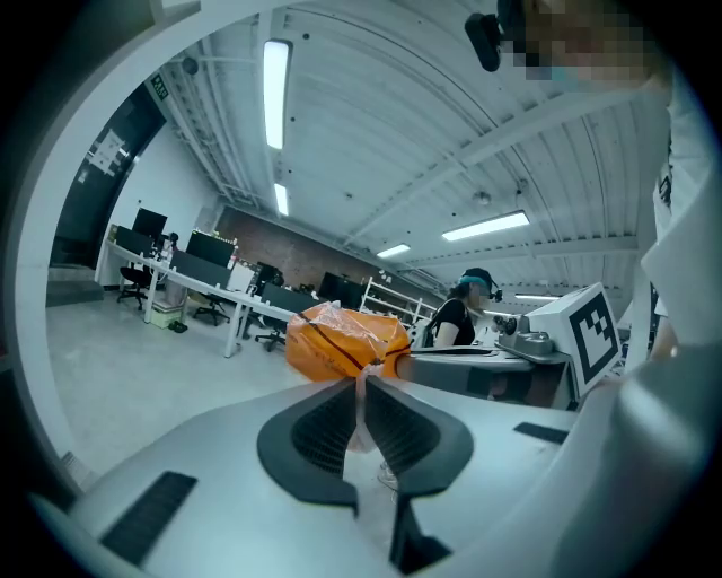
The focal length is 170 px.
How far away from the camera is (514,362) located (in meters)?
0.086

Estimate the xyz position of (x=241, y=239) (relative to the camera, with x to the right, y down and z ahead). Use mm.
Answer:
(-3140, -1290, 3830)

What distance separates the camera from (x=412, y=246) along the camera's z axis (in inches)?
161.32

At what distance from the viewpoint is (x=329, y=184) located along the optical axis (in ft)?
8.766

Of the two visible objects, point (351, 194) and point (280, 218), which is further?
point (280, 218)

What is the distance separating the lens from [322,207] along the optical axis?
3492mm

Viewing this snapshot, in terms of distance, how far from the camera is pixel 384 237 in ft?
13.502

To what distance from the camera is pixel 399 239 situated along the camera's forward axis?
13.040ft

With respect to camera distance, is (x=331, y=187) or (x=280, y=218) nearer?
(x=331, y=187)

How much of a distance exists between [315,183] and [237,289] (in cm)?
223.4

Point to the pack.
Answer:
(343, 342)

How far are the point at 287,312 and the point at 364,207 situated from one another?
2.363m

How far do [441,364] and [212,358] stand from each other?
7.888ft

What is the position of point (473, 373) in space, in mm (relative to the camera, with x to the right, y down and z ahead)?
(74, 56, 95)

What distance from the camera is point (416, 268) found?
477.1 centimetres

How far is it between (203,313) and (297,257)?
2.559 m

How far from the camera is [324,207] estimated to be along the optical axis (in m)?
3.460

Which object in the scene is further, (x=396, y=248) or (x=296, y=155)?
(x=396, y=248)
